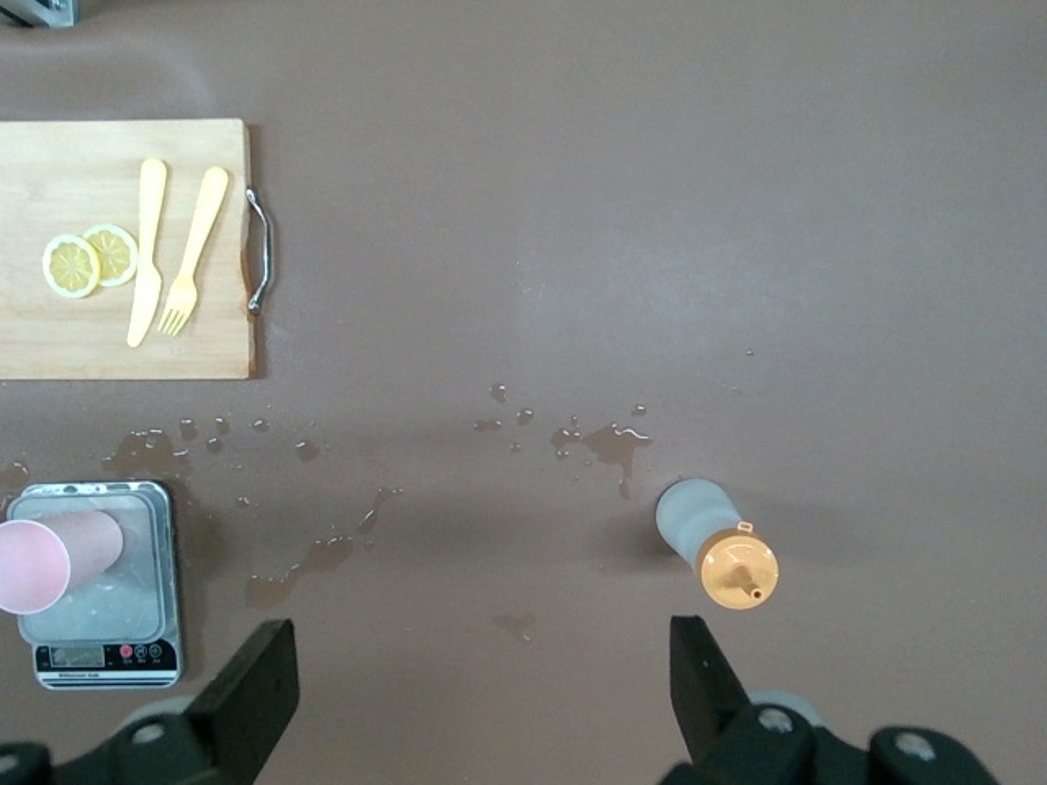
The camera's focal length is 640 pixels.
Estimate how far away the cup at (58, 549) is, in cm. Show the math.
Real size ≈ 6.2 cm
Endpoints: (54, 518), (64, 594)
Size in pixels = √((64 - 54)² + (594 - 518)²) = 77 px
Distance from the camera = focal length × real size / size in pixels = 640 × 6.2 / 77 = 51.5 cm
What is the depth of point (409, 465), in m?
0.61
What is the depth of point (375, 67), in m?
0.58
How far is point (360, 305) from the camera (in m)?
0.60
